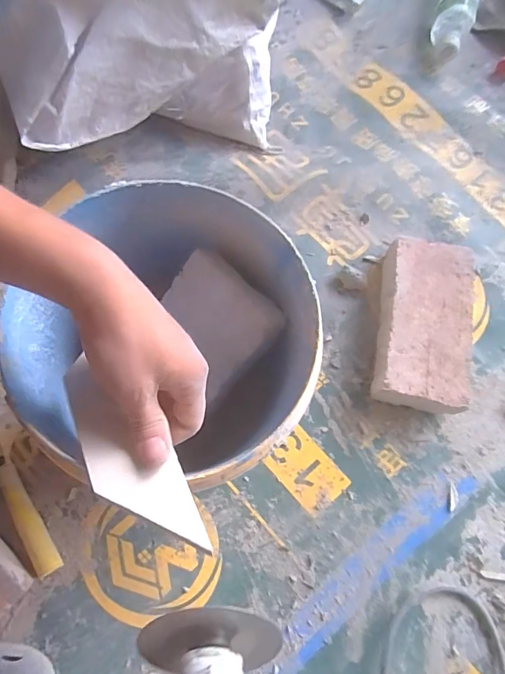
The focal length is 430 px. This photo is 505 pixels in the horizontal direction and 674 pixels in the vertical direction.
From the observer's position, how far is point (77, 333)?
0.442 meters

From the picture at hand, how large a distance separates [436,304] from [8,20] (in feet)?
1.989

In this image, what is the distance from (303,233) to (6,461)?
1.611ft

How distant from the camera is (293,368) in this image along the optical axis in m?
0.407

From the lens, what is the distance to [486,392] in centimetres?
58.6

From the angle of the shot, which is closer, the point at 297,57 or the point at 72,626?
the point at 72,626

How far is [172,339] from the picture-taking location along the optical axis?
27.7 centimetres

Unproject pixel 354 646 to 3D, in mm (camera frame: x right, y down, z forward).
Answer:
(114, 354, 463)

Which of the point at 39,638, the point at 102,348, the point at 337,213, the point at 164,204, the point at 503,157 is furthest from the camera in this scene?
the point at 503,157

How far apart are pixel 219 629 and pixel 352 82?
0.765 m

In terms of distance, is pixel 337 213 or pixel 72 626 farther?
pixel 337 213

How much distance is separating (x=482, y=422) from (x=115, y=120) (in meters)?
0.616

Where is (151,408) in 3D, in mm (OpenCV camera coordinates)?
(-68, 49, 275)

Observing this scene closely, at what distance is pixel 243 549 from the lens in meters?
0.490

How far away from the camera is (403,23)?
77.9 cm

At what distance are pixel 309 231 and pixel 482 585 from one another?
499 mm

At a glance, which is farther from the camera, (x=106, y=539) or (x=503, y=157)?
(x=503, y=157)

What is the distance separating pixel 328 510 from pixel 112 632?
0.286 m

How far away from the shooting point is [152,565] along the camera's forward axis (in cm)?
47.1

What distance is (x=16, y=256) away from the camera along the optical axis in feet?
0.764

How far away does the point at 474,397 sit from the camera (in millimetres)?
578

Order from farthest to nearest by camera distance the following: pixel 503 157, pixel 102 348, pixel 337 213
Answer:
pixel 503 157 > pixel 337 213 > pixel 102 348

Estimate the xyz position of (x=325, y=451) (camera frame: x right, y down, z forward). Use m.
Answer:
(0.088, 0.149, 0.539)
